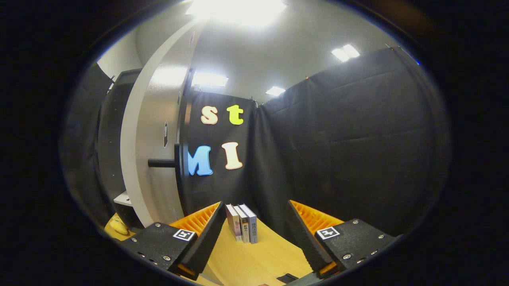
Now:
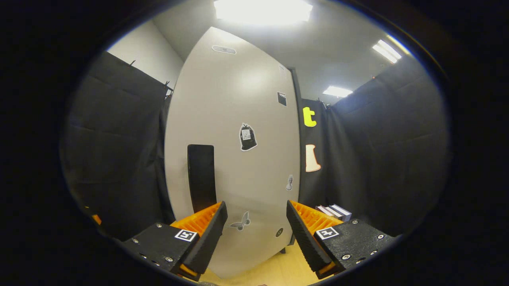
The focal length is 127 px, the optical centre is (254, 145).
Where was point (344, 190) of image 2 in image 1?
[268, 189]
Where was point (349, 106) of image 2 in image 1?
[278, 105]
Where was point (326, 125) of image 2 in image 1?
[253, 124]
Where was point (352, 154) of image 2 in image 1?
[275, 153]
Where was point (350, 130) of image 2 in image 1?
[275, 129]
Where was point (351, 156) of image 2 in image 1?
[274, 155]
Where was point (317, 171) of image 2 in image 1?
[238, 169]
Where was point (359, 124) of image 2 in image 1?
[285, 124]
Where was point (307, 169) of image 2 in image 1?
[228, 166]
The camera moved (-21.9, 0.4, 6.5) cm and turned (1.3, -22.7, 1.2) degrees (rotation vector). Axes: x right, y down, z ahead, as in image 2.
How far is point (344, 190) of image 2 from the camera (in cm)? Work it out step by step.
Match in image 1: (268, 189)
Lens distortion: too large to triangulate
Depth by eye ≈ 71.1 cm
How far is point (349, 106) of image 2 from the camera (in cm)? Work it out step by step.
Match in image 1: (278, 105)
Lens distortion: too large to triangulate
Depth by eye ≈ 77.5 cm
